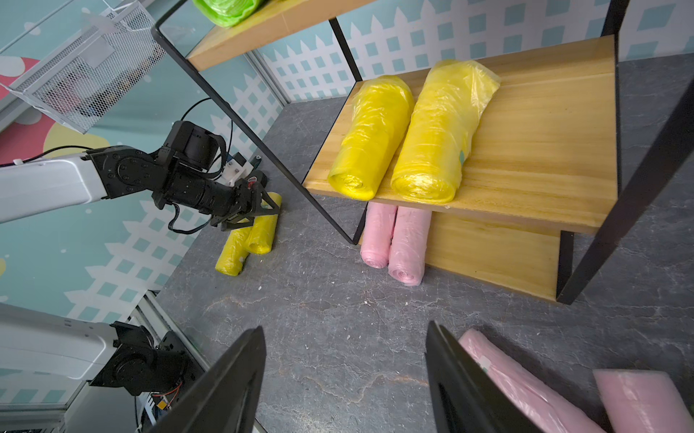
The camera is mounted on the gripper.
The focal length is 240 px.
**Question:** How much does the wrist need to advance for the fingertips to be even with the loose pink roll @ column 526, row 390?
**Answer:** roughly 7.2 centimeters

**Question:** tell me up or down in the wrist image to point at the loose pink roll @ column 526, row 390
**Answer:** down

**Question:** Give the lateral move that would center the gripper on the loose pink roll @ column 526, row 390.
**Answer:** 17.3 centimeters right

